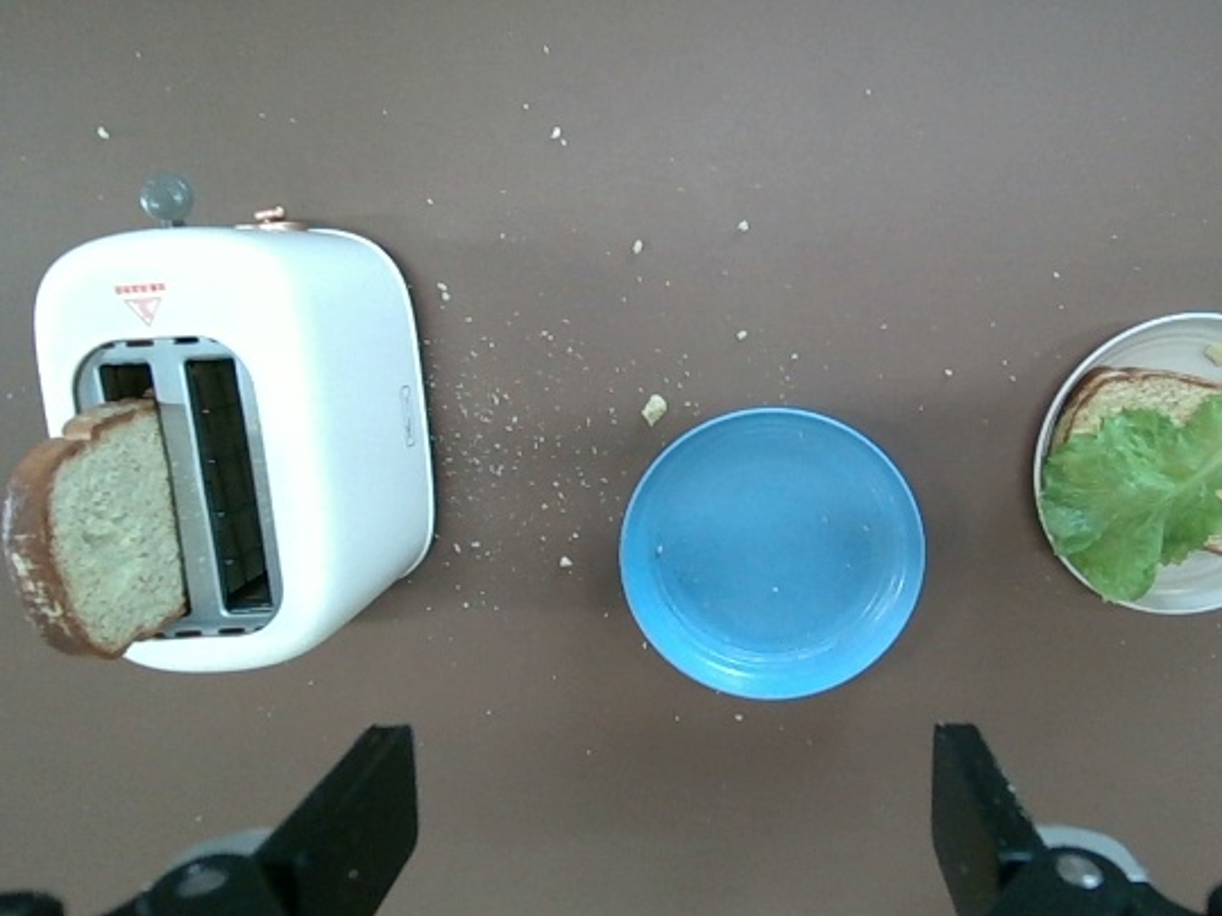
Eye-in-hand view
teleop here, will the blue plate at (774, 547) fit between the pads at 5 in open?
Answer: No
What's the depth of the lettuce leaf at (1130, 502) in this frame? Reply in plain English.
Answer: Measured from the camera, the lettuce leaf at (1130, 502) is 54.5 cm away.
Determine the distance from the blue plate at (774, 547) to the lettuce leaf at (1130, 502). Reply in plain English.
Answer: Going straight from the blue plate at (774, 547) to the lettuce leaf at (1130, 502) covers 22.6 cm.
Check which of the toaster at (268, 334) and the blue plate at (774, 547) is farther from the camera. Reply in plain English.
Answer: When the toaster at (268, 334) and the blue plate at (774, 547) are compared by camera distance, the farther is the blue plate.
